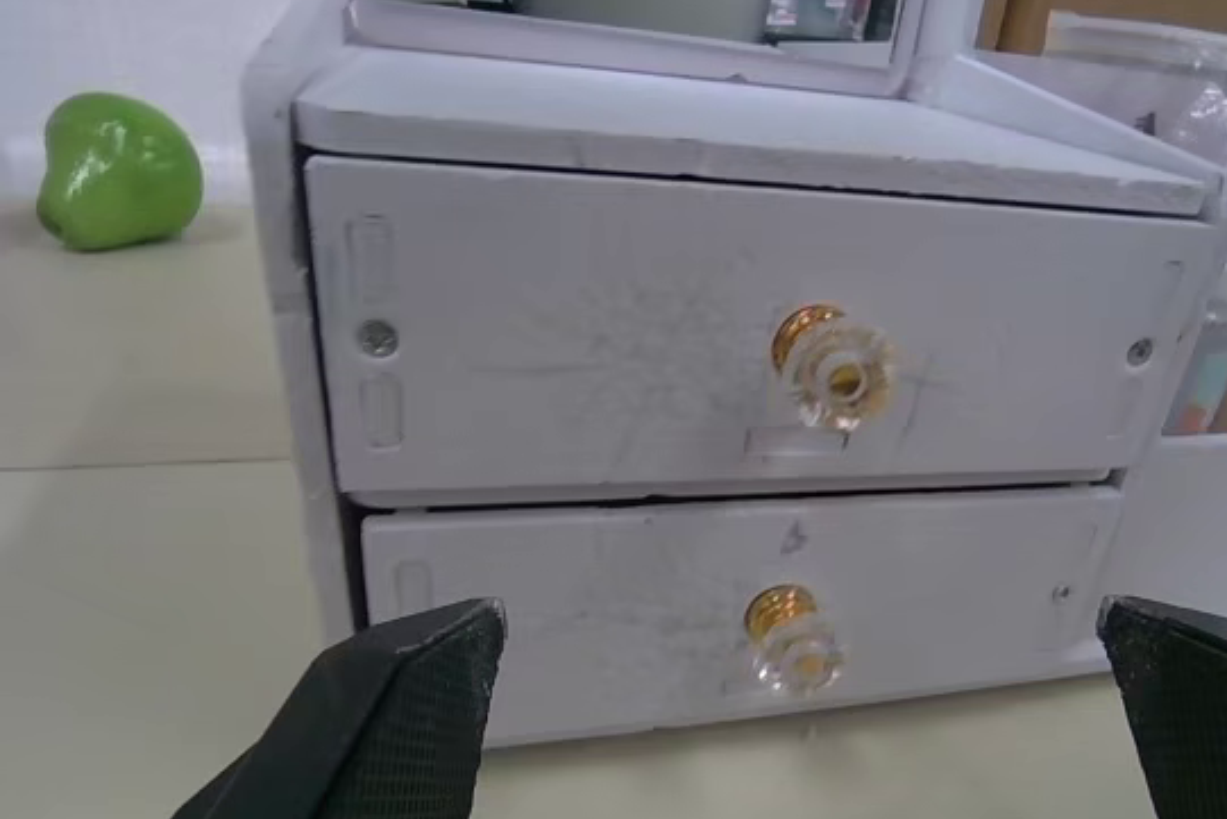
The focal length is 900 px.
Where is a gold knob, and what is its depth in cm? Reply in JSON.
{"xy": [833, 364], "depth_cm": 14.0}
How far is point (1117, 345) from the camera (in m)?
0.168
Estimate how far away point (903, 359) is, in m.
0.156
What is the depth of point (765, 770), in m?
0.185
